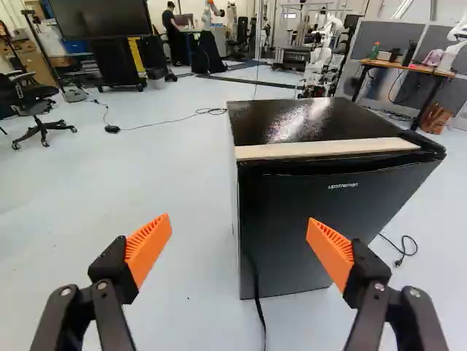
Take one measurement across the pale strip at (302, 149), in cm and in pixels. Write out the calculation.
Physical size ~ 41.8 cm
Opposite edges: (234, 154), (411, 143)
Size in the image = sqrt((411 - 234)**2 + (154 - 143)**2) = 177 px
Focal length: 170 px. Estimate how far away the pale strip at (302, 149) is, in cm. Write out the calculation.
Distance from the camera = focal length * physical size / size in the image = 170 * 41.8 / 177 = 40.1 cm
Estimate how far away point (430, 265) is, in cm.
97.0
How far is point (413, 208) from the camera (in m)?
1.298
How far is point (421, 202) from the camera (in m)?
1.347
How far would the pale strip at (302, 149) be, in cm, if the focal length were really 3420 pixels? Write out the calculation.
Distance from the camera = focal length * physical size / size in the image = 3420 * 41.8 / 177 = 807.7 cm
